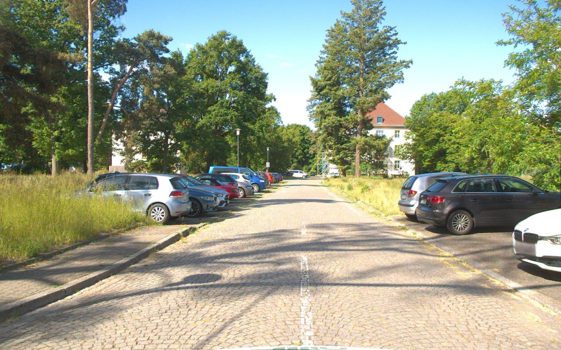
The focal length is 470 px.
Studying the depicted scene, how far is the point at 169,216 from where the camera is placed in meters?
14.0

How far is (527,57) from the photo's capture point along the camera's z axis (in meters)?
16.7

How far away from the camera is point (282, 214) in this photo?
17.7 meters

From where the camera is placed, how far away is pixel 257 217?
16419mm

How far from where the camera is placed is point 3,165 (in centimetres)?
7761

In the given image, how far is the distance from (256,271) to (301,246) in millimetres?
2595

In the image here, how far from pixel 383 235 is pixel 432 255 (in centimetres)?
258

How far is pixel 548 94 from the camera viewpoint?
14.5 meters

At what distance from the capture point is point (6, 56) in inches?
529

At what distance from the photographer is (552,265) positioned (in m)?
6.82

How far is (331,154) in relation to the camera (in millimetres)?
78831

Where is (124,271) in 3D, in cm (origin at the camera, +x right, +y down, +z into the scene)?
(-266, 158, 783)

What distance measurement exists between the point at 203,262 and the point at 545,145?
12.6m

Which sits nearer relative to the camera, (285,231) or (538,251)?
(538,251)

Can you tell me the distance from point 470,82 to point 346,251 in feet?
39.9

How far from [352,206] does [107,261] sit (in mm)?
14964

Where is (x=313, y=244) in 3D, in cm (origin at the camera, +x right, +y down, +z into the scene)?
(62, 150, 1029)

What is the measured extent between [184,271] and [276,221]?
7.45 meters

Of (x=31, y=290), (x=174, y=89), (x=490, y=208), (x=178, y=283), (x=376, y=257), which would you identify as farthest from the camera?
(x=174, y=89)

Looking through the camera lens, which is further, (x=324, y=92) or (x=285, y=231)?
(x=324, y=92)

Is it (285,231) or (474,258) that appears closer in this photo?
(474,258)

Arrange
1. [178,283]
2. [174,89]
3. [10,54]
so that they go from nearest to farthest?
[178,283], [10,54], [174,89]

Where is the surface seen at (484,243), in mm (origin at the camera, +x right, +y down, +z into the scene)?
(4438, 1511, 10514)
